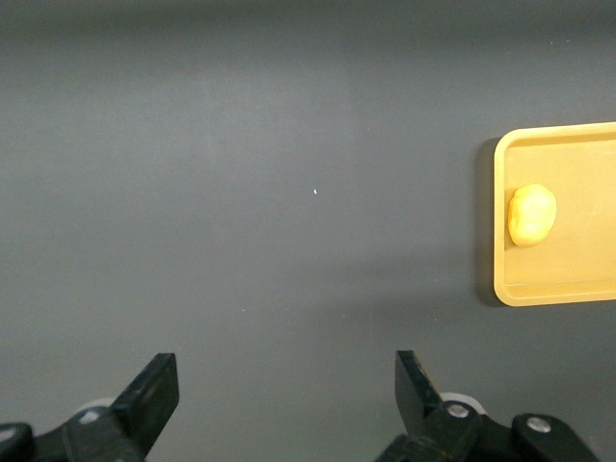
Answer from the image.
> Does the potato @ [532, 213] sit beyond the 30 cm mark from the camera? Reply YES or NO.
YES.
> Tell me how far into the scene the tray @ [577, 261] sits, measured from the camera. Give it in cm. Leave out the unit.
56.7
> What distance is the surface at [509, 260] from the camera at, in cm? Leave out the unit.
56.7
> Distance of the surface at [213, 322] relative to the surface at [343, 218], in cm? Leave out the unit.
26.3
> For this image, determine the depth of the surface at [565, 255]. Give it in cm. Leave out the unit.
56.6
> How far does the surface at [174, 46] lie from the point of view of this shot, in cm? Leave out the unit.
53.2
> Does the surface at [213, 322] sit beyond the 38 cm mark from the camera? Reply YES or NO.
YES.
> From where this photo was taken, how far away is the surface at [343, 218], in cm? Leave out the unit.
56.5
